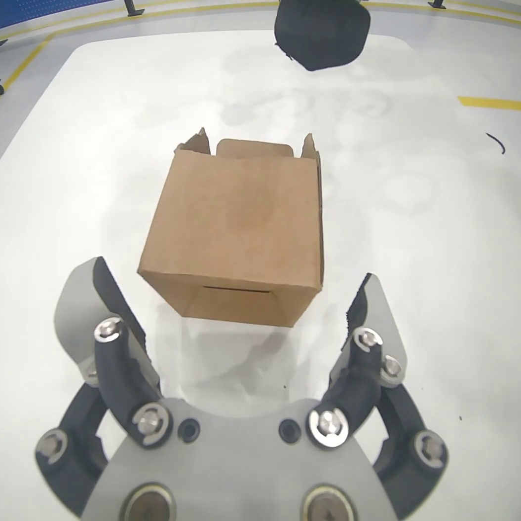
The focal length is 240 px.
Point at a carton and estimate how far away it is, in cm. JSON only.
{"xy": [237, 226], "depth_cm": 10.9}
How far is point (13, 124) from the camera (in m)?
1.355
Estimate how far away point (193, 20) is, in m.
1.890
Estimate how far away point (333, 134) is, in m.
0.264
